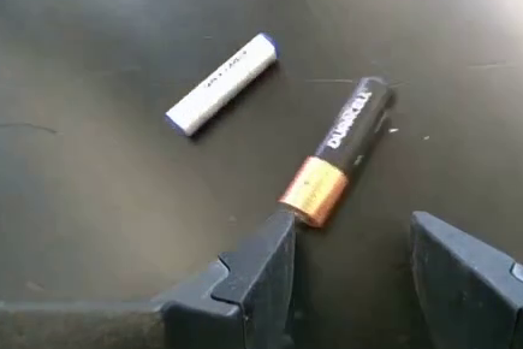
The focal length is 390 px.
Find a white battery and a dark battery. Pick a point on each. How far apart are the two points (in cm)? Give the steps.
White battery: at (224, 83), depth: about 12.6 cm
Dark battery: at (338, 151), depth: about 11.6 cm
Difference across the image: about 4.3 cm
Depth difference = 12.6 - 11.6 = 1.0 cm
Straight-line distance = sqrt(difference across the image^2 + depth difference^2) = sqrt(4.3^2 + 1.0^2) = 4.4 cm
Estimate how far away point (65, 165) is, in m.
0.12
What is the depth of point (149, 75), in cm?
13.6
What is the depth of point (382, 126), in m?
0.13
